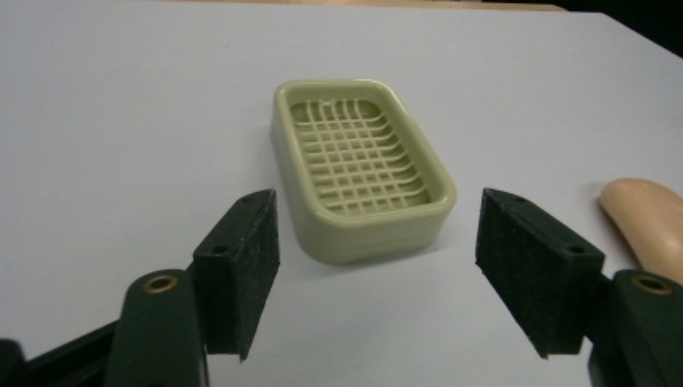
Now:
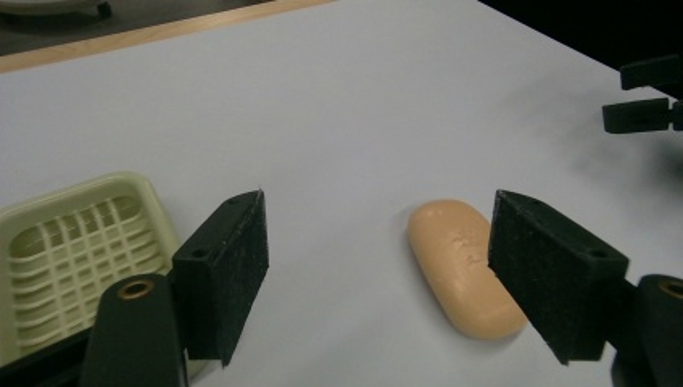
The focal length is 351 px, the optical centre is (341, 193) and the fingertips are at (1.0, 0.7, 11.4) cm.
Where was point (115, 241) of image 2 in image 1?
[361, 130]
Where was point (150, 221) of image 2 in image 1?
[394, 122]
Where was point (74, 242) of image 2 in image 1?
[330, 123]
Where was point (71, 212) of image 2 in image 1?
[329, 99]
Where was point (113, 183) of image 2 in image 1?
[363, 86]
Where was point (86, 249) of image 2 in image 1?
[340, 129]
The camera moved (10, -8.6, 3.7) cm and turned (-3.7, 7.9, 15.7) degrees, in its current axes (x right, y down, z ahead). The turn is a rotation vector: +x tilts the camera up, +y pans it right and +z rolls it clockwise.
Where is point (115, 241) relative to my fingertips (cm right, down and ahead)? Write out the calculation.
Same point in image 1: (361, 130)
Lens distortion: small
Without the rotation = (361, 130) rotated by (3.7, -7.9, -15.7) degrees = (292, 110)
Disparity in x = 292 - 115 = 177 px
Pixels from centre = 292 - 341 = -49 px
Depth = (focal length * move right - pixels from centre * move ahead) / disparity = (351 * 10 - (-49) * 3.7) / 177 = (3510 - (-181.3)) / 177 = 3691.3 / 177 = 20.9 cm
Right of the camera: about -13.7 cm
Down from the camera: about 2.8 cm
From the fingertips = (right, down, depth) - fingertips = (-13.7, 2.8, 20.9) - (1.0, 0.7, 11.4) = (-14.7, 2.1, 9.5) cm
Between the fingers? no
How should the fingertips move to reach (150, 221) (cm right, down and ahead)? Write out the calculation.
Same point in image 1: (394, 122)
Lens distortion: small
Without the rotation = (394, 122) rotated by (3.7, -7.9, -15.7) degrees = (322, 94)
Disparity in x = 322 - 150 = 172 px
Pixels from centre = 322 - 341 = -19 px
Depth = (focal length * move right - pixels from centre * move ahead) / disparity = (351 * 10 - (-19) * 3.7) / 172 = (3510 - (-70.3)) / 172 = 3580.3 / 172 = 20.8 cm
Right of the camera = (x - centre x) * depth / focal length = (150 - 341) * 20.8 / 351 = -11.3 cm
Down from the camera = (y - centre y) * depth / focal length = (221 - 193) * 20.8 / 351 = 1.7 cm
From the fingertips = (right, down, depth) - fingertips = (-11.3, 1.7, 20.8) - (1.0, 0.7, 11.4) = (-12.3, 1.0, 9.4) cm
Between the fingers? no
